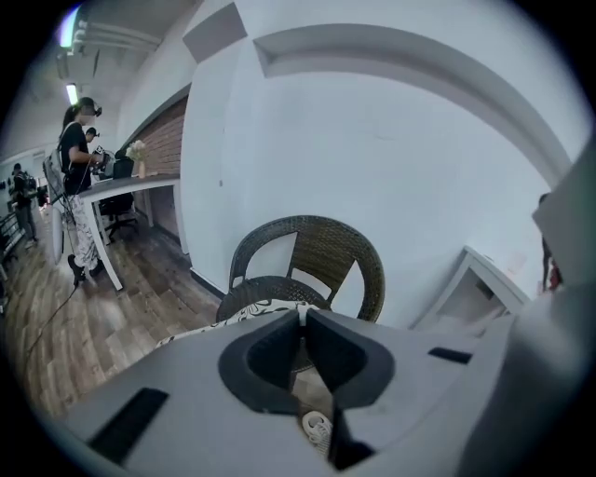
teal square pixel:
not in view
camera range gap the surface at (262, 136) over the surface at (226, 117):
161 mm
